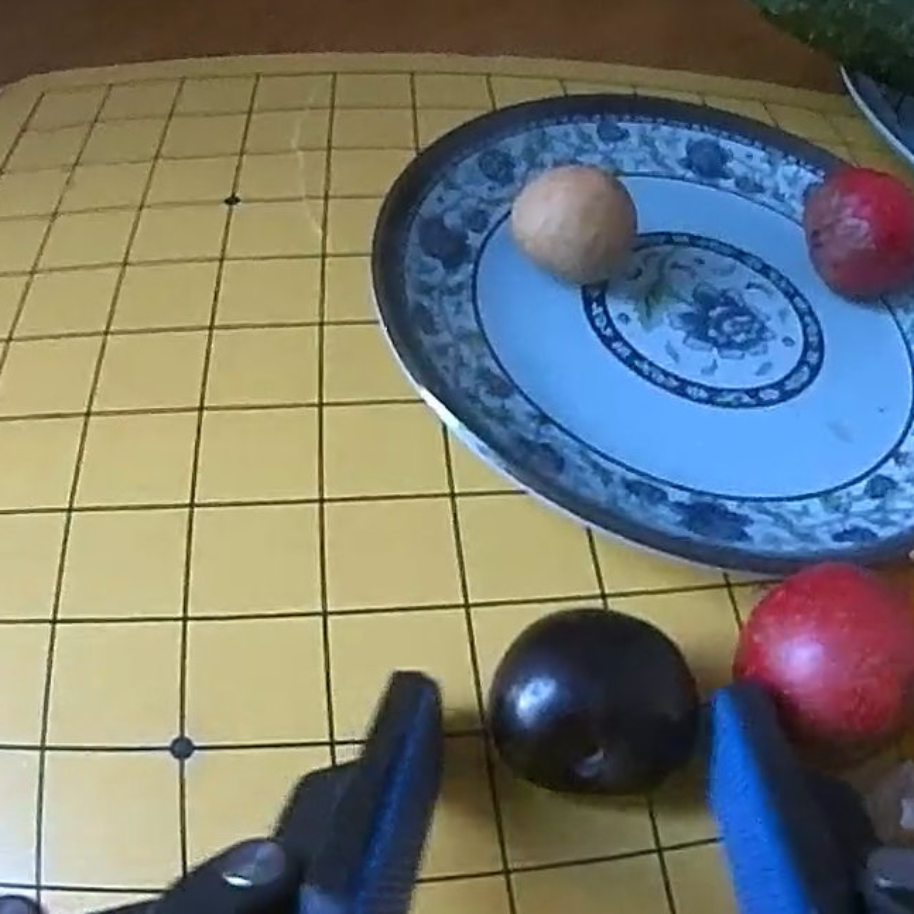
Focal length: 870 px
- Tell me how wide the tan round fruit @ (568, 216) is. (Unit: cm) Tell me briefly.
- In reality, the tan round fruit @ (568, 216) is 2.6 centimetres wide.
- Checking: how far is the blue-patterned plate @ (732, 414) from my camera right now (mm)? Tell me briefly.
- The estimated depth of the blue-patterned plate @ (732, 414) from the camera is 172 millimetres.
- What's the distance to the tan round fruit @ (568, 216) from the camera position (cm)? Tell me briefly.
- The distance between the lens and the tan round fruit @ (568, 216) is 17.3 centimetres.
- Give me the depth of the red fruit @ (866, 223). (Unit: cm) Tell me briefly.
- The depth of the red fruit @ (866, 223) is 18.3 centimetres.
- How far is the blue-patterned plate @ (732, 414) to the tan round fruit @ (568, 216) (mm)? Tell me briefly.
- The distance from the blue-patterned plate @ (732, 414) to the tan round fruit @ (568, 216) is 53 millimetres.
